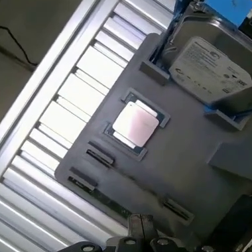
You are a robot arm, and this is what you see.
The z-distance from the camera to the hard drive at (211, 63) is 21cm.
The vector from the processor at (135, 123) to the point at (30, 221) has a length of 18cm.
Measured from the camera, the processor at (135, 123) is 29cm away.
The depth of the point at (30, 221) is 31cm.
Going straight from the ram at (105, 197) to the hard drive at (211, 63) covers 18cm.
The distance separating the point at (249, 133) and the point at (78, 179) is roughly 21cm.
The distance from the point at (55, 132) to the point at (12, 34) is 101cm.
